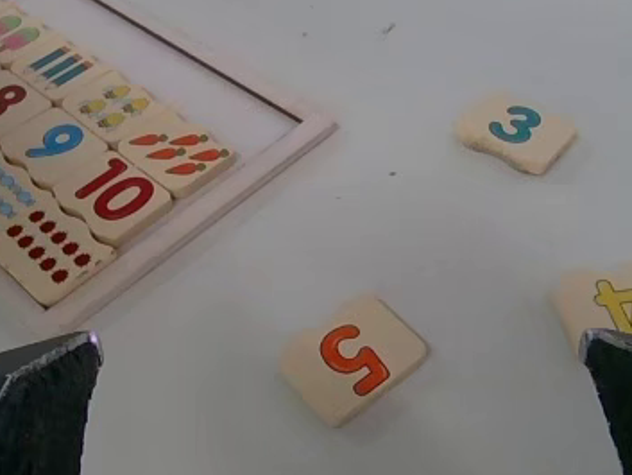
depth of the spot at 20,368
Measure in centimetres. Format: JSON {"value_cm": 7.6}
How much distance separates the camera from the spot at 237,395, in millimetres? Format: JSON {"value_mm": 189}
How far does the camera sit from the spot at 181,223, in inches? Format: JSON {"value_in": 9.0}
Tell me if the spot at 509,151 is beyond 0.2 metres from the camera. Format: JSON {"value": true}
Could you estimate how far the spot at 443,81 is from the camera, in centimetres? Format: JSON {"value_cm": 27.5}
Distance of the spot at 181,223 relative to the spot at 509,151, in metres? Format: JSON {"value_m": 0.114}
